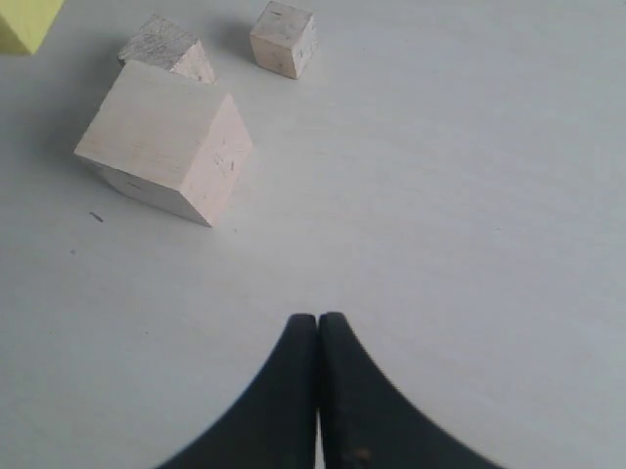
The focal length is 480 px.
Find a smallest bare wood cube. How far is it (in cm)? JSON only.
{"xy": [284, 38], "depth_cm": 38.7}
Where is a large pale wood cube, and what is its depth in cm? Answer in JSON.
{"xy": [166, 139], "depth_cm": 31.7}
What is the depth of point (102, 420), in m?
0.339
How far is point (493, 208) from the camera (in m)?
0.365
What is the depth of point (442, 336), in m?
0.336
